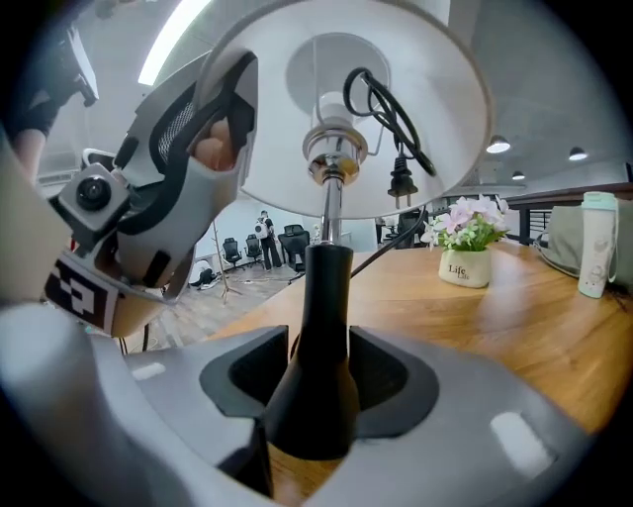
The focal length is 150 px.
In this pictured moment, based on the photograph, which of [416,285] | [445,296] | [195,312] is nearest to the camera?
[445,296]

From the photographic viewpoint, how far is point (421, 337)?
0.161 m

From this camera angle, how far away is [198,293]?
264.4 centimetres

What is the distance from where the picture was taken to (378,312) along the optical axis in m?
0.244

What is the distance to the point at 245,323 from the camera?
0.267 meters

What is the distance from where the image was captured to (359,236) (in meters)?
4.053

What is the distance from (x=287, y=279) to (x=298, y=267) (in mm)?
691

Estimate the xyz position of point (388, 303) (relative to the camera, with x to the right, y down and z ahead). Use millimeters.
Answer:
(136, 98, 264)

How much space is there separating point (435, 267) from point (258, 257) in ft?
16.532

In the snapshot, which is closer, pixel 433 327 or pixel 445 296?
pixel 433 327

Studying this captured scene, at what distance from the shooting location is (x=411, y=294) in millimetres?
273

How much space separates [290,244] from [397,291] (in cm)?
199.8

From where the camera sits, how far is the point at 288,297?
1.208ft

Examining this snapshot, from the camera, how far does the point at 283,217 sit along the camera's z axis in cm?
455.1

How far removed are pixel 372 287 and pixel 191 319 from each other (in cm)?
246.3

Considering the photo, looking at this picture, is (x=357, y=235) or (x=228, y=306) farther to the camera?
(x=357, y=235)

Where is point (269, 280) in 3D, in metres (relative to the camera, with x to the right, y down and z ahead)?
(-0.998, 0.583, 3.015)
